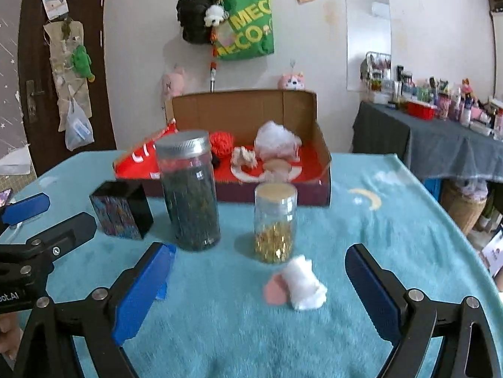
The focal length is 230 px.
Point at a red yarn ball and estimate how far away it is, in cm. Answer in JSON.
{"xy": [221, 141], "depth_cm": 47.3}
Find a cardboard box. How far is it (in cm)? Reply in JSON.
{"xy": [238, 112], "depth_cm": 53.3}
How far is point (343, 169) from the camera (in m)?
0.440
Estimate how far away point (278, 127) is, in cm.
46.6
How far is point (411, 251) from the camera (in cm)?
22.3
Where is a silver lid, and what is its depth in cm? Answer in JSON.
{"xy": [184, 144], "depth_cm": 19.8}
